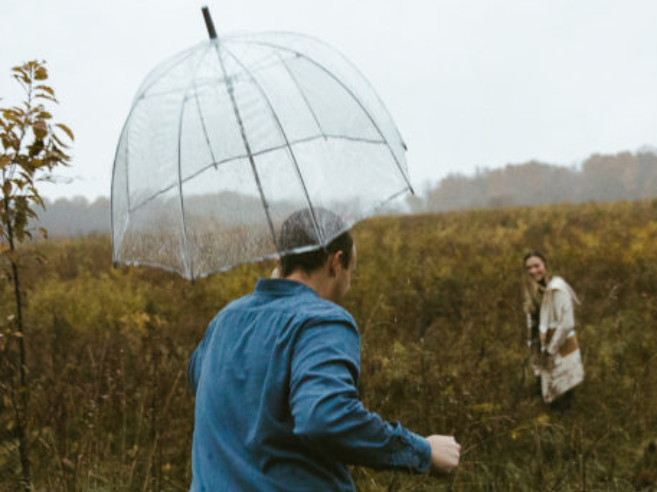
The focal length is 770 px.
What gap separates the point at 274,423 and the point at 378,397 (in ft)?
10.0

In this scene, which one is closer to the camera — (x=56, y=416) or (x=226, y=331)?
(x=226, y=331)

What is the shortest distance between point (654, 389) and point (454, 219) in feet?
50.2

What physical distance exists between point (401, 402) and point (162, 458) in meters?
1.50

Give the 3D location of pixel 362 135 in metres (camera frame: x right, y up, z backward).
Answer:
(0.09, 0.29, -2.14)

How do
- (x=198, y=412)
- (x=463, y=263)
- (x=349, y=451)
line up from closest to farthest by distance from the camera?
(x=349, y=451) < (x=198, y=412) < (x=463, y=263)

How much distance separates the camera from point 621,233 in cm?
1519

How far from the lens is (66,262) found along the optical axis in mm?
16045

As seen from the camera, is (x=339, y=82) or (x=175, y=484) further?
(x=175, y=484)

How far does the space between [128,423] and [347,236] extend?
13.1 ft

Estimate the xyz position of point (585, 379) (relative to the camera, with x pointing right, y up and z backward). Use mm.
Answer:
(2266, -1180, -6696)

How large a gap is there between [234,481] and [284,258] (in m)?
0.52

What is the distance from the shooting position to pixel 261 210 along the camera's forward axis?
1886 millimetres

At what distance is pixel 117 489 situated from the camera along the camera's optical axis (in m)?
4.10

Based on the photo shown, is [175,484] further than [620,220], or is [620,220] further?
[620,220]

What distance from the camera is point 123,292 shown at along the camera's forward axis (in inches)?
445

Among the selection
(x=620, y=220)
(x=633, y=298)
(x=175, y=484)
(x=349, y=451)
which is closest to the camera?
(x=349, y=451)

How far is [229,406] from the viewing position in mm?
1606

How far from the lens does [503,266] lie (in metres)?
11.4

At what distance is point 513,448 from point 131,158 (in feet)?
12.6

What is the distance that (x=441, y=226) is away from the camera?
19328 millimetres

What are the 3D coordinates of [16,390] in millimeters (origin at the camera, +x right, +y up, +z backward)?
(-1390, -648, -3390)

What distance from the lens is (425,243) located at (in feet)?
49.3
